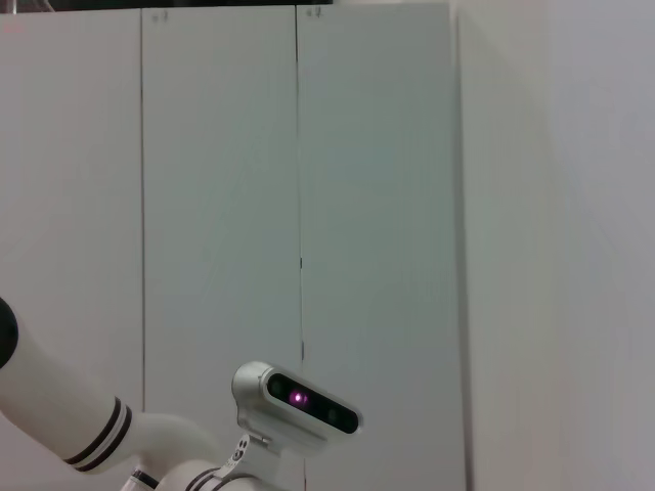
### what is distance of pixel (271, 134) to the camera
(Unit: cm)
144.9 centimeters.

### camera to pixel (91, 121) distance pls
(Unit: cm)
147.9 centimeters.

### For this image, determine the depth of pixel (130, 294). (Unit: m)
1.449 meters.

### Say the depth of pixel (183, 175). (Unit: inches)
57.4 inches.

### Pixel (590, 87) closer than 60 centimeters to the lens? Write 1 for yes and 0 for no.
0

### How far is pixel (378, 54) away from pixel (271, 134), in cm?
30.8 centimeters.

